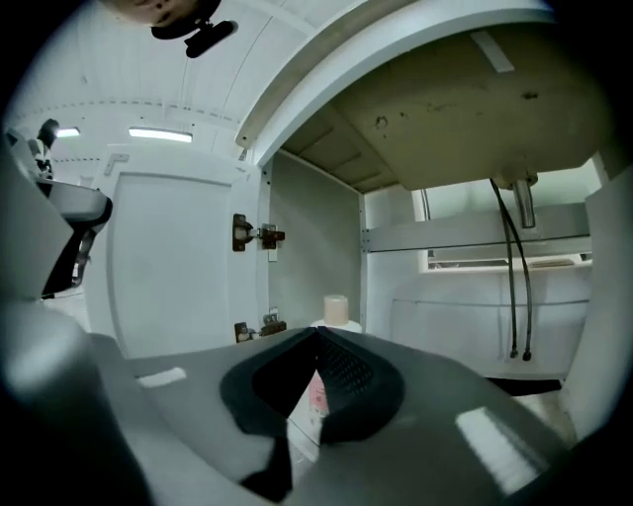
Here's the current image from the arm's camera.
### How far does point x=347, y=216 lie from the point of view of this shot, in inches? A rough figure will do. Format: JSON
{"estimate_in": 20}

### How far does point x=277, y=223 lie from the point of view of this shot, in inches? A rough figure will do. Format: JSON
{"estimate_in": 12}

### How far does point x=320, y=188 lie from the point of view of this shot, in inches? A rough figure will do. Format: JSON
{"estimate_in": 16}

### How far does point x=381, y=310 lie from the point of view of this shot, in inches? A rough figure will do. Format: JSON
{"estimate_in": 22}

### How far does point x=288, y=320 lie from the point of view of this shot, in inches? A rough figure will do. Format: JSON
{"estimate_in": 13}

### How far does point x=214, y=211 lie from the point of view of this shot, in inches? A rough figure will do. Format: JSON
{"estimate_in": 8}

